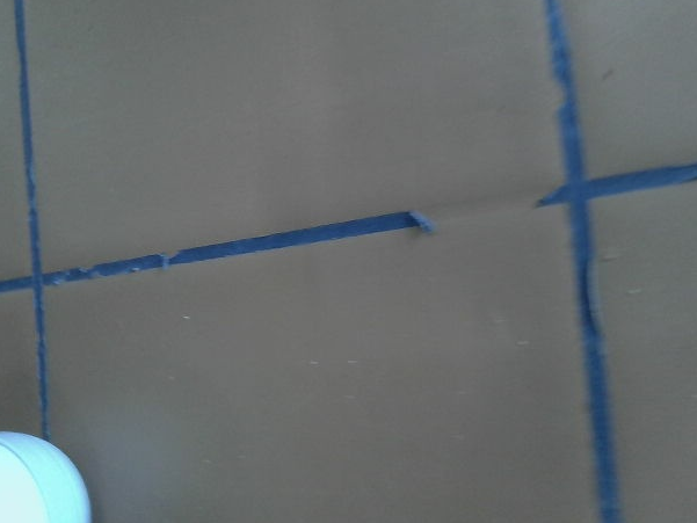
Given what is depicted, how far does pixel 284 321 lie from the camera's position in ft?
1.119

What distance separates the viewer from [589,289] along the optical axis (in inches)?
10.97

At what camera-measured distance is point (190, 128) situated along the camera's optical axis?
0.371 metres

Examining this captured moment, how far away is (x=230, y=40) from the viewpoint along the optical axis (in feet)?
1.187

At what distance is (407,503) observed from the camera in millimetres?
309

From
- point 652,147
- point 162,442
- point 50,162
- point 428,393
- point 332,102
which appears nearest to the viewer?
point 652,147

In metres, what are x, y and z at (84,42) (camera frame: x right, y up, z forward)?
(-0.202, 0.168, 0.410)

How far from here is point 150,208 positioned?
382 millimetres

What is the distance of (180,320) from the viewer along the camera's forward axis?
1.214 ft

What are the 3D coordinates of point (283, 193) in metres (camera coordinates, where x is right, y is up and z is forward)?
(-0.042, 0.044, 0.344)

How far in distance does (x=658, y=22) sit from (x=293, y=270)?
24.0 cm

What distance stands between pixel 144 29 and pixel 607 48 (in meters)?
0.308

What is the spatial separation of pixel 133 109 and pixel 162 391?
0.667ft

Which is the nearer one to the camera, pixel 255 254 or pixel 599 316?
pixel 599 316

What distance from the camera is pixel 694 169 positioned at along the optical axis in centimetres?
26.5

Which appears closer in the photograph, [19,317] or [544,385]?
[544,385]

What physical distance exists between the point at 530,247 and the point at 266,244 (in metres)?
0.162

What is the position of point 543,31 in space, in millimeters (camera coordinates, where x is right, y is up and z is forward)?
(106, 125, 291)

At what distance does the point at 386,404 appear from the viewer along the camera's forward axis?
12.41 inches

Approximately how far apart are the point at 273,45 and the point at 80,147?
0.570ft

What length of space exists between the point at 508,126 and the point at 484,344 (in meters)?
0.121

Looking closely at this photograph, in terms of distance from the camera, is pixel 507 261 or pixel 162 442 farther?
pixel 162 442

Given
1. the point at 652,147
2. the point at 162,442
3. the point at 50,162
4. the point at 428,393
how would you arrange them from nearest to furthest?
the point at 652,147
the point at 428,393
the point at 162,442
the point at 50,162
